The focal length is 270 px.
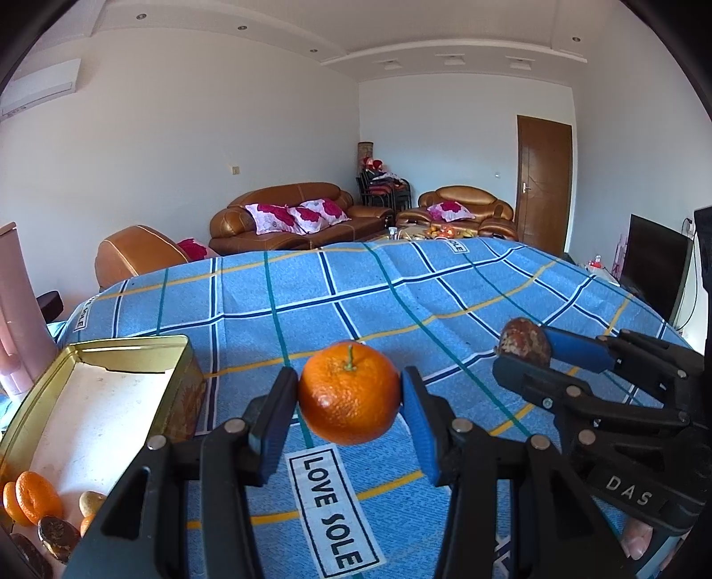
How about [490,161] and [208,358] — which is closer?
[208,358]

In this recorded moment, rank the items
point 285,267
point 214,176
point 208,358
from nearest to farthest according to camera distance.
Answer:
point 208,358 → point 285,267 → point 214,176

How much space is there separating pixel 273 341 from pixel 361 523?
203mm

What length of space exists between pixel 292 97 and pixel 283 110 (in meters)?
0.262

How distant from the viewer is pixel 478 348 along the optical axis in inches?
10.32

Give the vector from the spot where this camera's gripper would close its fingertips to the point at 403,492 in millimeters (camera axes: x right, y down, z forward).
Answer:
(35, 82, 7)

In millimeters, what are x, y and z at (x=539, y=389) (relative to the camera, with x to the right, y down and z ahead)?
(84, 37, 94)

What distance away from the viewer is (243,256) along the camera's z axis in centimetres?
36.6

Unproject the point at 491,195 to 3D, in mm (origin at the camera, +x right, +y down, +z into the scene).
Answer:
(1967, -1488, 3135)

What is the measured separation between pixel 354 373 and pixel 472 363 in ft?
0.599

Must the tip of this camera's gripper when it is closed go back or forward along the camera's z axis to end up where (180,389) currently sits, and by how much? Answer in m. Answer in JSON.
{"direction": "forward", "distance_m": 0.039}

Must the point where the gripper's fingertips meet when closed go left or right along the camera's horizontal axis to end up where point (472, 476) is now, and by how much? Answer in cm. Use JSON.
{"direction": "right", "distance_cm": 3.2}

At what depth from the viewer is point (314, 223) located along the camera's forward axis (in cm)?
251.4

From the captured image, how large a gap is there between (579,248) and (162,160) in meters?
5.098

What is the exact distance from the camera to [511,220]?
3086mm

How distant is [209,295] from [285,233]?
1973mm

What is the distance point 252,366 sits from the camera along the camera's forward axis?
0.252 meters

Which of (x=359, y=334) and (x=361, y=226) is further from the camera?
(x=361, y=226)

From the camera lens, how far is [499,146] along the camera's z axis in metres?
3.007

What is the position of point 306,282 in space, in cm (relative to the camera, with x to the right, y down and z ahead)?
(-5.3, -2.9, 34.4)

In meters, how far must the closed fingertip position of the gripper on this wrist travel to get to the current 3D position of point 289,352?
0.152

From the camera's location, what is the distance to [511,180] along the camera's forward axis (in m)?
3.137

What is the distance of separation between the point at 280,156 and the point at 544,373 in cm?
338.4

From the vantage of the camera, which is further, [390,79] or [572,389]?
[390,79]

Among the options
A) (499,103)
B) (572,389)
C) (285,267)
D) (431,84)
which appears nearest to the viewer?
(572,389)

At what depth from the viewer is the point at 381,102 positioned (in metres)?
3.533

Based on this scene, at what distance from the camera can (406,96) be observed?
330.9 cm
